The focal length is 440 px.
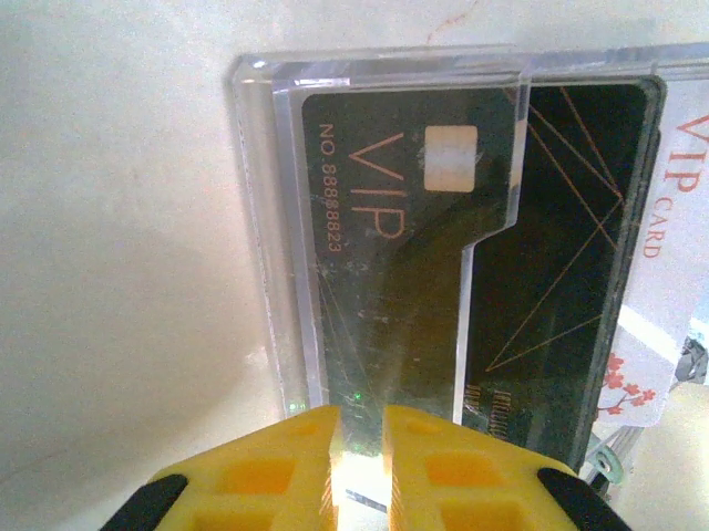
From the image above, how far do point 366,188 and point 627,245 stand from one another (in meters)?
0.047

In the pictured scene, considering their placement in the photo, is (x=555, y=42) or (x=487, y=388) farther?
(x=555, y=42)

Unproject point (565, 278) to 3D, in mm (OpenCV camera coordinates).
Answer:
(38, 2, 78)

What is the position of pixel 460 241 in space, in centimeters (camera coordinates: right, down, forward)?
(1.9, -0.4, 7.8)

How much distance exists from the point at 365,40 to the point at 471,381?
77 mm

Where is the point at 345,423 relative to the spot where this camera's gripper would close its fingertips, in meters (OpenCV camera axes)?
(-0.004, 0.005, 0.015)

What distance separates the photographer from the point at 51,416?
7.1cm

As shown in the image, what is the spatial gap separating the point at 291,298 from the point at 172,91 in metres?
0.047

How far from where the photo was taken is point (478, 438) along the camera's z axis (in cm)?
7.3

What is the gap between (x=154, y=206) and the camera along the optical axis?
74mm

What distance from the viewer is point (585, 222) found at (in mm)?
73

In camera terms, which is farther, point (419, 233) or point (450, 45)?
point (450, 45)

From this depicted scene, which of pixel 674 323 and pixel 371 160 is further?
pixel 674 323

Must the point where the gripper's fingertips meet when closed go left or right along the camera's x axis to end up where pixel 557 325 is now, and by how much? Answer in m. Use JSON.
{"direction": "right", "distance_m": 0.037}

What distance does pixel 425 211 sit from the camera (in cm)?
7.7

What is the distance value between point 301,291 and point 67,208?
0.150ft

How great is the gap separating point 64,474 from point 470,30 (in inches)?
5.38

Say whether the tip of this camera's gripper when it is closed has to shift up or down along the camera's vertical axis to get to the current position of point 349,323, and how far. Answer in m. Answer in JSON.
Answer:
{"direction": "up", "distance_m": 0.022}

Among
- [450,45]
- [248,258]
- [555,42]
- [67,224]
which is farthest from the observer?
[555,42]

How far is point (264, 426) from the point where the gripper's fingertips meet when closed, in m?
0.027

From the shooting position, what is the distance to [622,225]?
73 mm

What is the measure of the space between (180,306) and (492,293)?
0.059m

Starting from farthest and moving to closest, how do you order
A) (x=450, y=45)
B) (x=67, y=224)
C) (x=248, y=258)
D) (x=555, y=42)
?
(x=555, y=42) > (x=450, y=45) > (x=248, y=258) > (x=67, y=224)

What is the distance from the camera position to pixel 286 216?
87 millimetres

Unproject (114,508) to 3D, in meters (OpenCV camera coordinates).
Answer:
(-0.047, 0.047, 0.084)

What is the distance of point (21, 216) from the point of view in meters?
0.061

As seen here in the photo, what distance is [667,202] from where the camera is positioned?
0.305 feet
